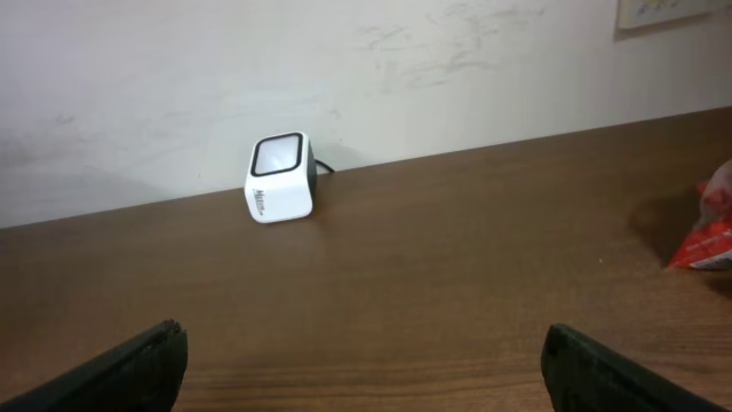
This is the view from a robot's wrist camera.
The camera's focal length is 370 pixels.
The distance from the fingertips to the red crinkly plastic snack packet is 33.8 centimeters.
